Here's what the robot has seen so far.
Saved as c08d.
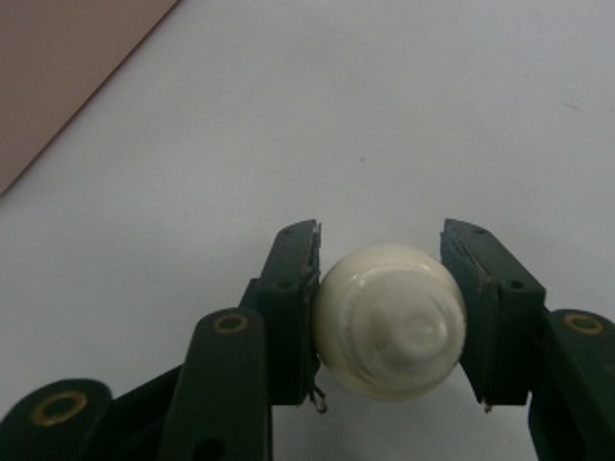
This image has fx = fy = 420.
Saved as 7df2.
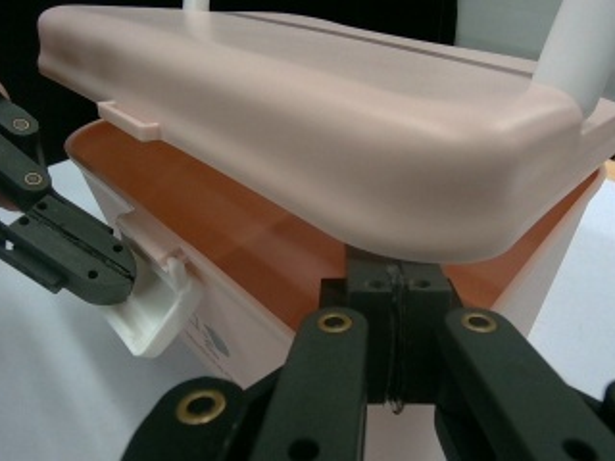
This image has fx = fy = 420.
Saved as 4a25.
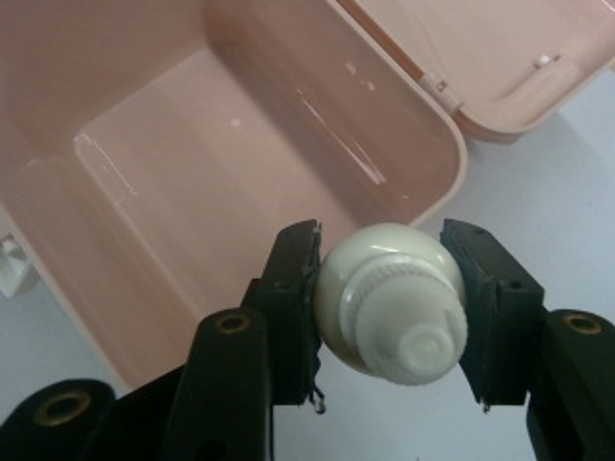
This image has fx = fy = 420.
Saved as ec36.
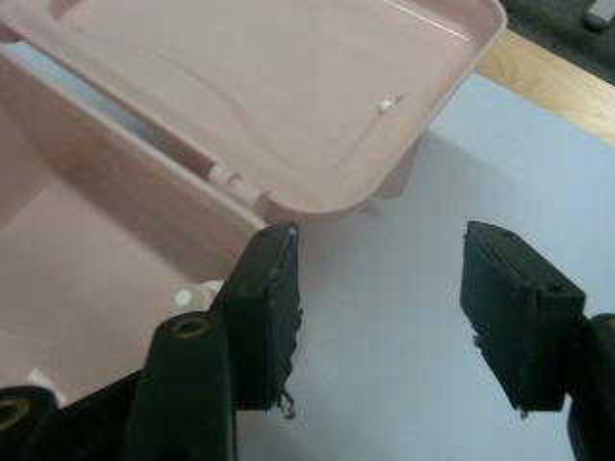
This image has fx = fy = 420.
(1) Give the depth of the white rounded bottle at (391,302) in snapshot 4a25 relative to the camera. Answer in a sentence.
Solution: It's about 2.8 inches away.
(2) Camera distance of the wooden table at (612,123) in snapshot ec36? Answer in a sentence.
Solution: That's 11.8 inches.
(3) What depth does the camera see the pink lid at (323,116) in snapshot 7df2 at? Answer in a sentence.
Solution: I'd say 3.1 inches.
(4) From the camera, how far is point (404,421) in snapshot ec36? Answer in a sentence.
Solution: The camera is 8.8 inches from point (404,421) in snapshot ec36.
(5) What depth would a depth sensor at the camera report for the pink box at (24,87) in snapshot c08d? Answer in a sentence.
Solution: It's 5.1 inches away.
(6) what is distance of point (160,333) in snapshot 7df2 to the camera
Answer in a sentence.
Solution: Its depth is about 5.6 inches.
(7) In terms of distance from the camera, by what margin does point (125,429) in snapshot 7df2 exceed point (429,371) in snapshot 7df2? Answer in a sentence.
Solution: That's about 6.1 inches.
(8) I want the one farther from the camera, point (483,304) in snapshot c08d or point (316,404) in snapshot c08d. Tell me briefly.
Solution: point (316,404) in snapshot c08d
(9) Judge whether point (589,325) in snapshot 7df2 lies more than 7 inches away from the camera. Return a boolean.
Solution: true
